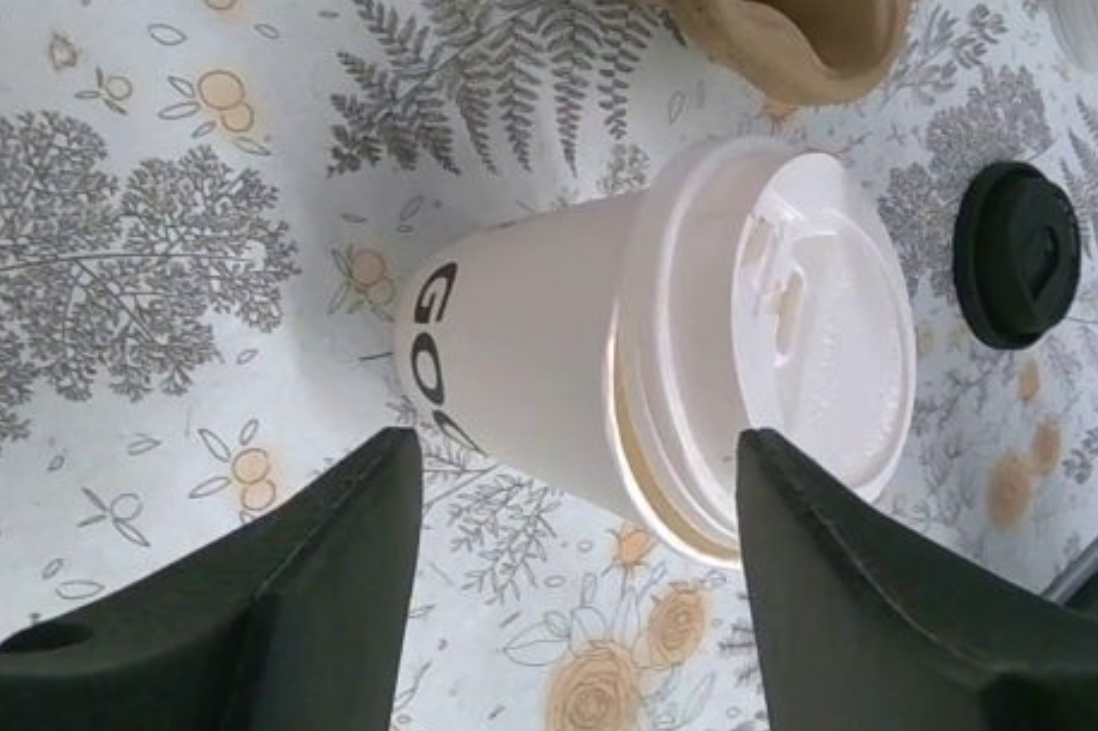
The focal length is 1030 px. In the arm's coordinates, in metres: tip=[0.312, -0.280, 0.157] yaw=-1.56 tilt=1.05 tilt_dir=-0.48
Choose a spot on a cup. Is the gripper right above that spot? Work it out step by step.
Cup: at (672, 317)
Where the gripper would land: (218, 377)
Gap right in the image ~ 0.041 m
Gap up in the image ~ 0.017 m
Image right, in the arm's axes = (cos(yaw), sin(yaw)) = (cos(-1.56), sin(-1.56)) = (0.011, -1.000)
Image up, in the arm's axes = (-sin(yaw), cos(yaw)) = (1.000, 0.011)
Move = gap right * image right + gap up * image up = 0.041 * (0.011, -1.000) + 0.017 * (1.000, 0.011) = (0.017, -0.041) m
Target = tip + move = (0.312, -0.280) + (0.017, -0.041) = (0.329, -0.321) m
Distance to move = sqrt(0.017**2 + (-0.041)**2) = 0.044 m
Lined up (within 0.02 m)? 0.044 >= 0.02, so no
